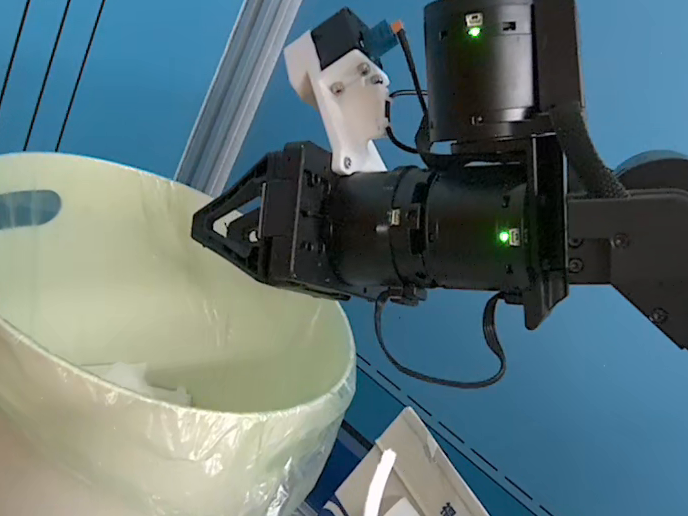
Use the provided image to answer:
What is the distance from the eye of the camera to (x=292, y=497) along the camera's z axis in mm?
396

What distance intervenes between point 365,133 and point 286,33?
0.45 metres

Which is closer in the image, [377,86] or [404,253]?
[404,253]

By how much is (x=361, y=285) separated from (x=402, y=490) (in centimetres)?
18.5

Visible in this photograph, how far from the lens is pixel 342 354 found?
454mm

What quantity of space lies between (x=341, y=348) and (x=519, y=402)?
0.32 m

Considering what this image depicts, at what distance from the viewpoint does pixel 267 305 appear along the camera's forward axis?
1.797ft

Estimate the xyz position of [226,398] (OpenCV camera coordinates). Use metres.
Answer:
(-0.098, 0.111, 0.574)

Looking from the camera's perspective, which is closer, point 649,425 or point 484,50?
point 484,50

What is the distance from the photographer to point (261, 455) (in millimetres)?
352

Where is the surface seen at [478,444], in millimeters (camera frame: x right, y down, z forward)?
(148, 191, 729)

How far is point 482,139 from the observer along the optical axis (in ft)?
0.95

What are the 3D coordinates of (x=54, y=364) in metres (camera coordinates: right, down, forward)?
(-0.130, 0.045, 0.309)

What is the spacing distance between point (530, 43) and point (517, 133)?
3.5cm

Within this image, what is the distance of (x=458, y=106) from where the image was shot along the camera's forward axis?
29.1 cm

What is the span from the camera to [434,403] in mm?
751

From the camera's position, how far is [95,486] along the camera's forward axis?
0.33 metres

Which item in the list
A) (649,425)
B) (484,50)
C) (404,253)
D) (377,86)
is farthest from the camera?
(649,425)

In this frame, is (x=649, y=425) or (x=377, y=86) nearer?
(x=377, y=86)

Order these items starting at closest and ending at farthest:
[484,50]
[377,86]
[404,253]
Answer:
[484,50] < [404,253] < [377,86]

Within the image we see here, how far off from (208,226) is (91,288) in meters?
0.21

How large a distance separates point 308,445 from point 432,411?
39.2 centimetres

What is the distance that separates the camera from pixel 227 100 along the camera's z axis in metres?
0.81
